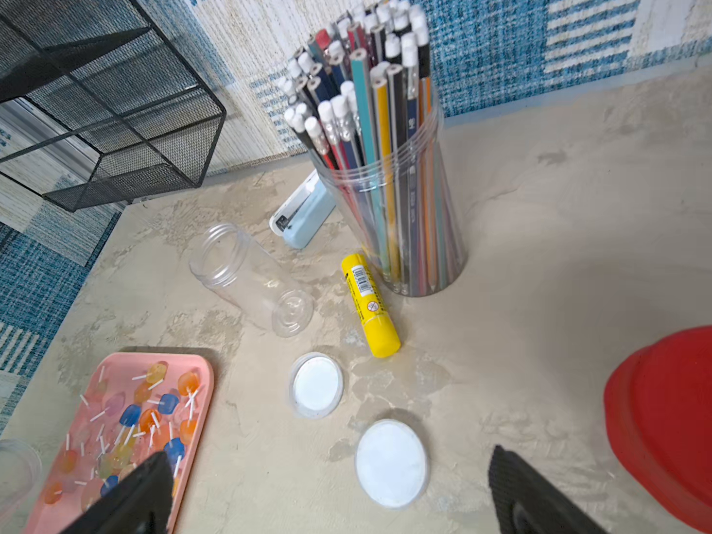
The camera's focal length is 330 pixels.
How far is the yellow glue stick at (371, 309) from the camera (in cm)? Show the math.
Real size ~ 9.9 cm
Endpoints: (351, 254), (389, 355)
Apparent size = sqrt((389 - 351)**2 + (355 - 254)**2) = 108 px
Depth = focal length * real size / apparent size = 330 * 9.9 / 108 = 30.2 cm
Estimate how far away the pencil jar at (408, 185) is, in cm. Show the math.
Real size ~ 7.4 cm
Endpoints: (346, 221), (444, 166)
Apparent size = sqrt((444 - 346)**2 + (221 - 166)**2) = 112 px
Depth = focal length * real size / apparent size = 330 * 7.4 / 112 = 21.8 cm
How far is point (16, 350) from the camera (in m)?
0.579
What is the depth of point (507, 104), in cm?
36.8
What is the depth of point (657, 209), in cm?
24.6
